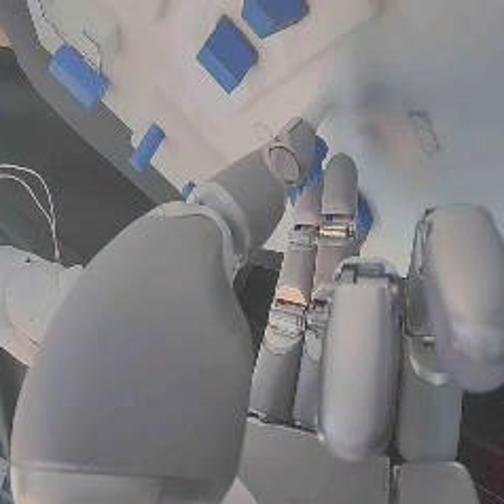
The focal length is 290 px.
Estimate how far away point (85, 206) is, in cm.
108.0
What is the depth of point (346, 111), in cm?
12.4
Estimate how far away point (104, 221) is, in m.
1.109
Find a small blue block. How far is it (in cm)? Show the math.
Position in the image: (227, 54)
Endpoints: (210, 37), (246, 73)
Apparent size = √((246 - 210)² + (73 - 37)²) = 51 px
Physical size ≈ 2.1 cm
Depth = focal length · physical size / apparent size = 290 · 2.1 / 51 = 11.9 cm
